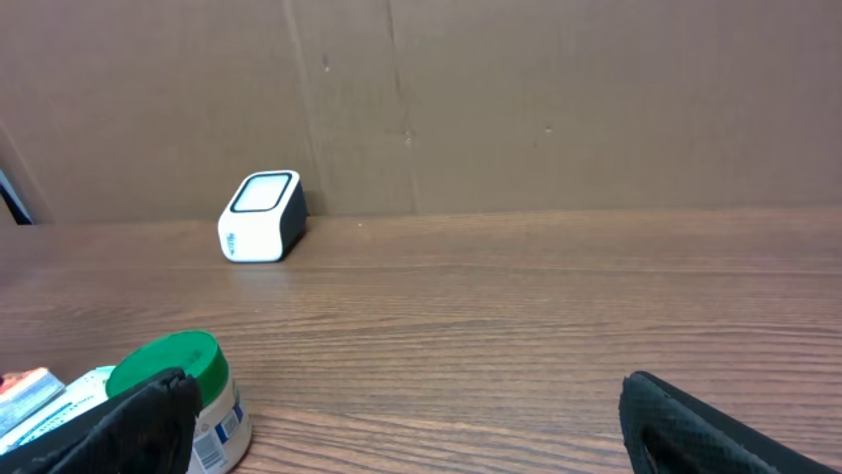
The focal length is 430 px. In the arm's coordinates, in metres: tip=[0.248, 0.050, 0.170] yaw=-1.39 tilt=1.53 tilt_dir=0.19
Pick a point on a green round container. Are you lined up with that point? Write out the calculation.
Green round container: pixel (188, 349)
Spot straight below the gripper: below the picture
Error right in the picture ≈ -0.163 m
Error up in the picture ≈ 0.144 m
Picture right, in the arm's axes = (cos(yaw), sin(yaw)) = (cos(-1.39), sin(-1.39)) = (0.180, -0.984)
Picture up, in the arm's axes = (-sin(yaw), cos(yaw)) = (0.984, 0.180)
Move = error right × picture right + error up × picture up = -0.163 × (0.180, -0.984) + 0.144 × (0.984, 0.180) = (0.112, 0.186) m
New position = tip + move = (0.248, 0.050) + (0.112, 0.186) = (0.360, 0.236) m
Length of the move = √(0.112² + 0.186²) = 0.217 m
Lined up (within 0.02 m)? 0.217 ≥ 0.02, so no
